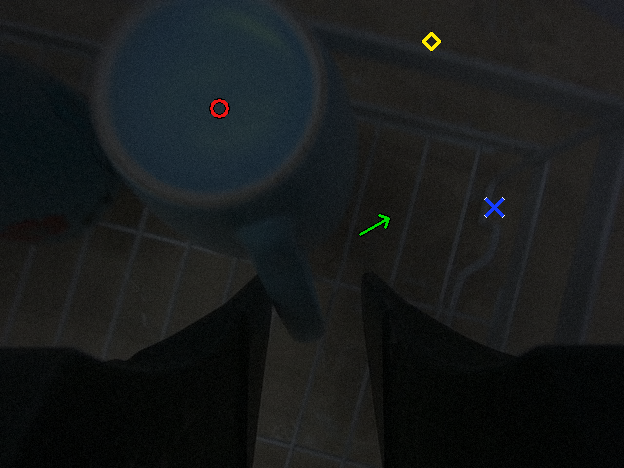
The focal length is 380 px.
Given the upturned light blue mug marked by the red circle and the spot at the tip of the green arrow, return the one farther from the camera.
spot at the tip of the green arrow
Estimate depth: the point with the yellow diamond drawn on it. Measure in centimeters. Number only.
24.4
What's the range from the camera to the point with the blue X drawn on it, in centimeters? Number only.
23.7
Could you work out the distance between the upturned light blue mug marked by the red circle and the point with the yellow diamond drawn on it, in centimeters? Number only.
20.1
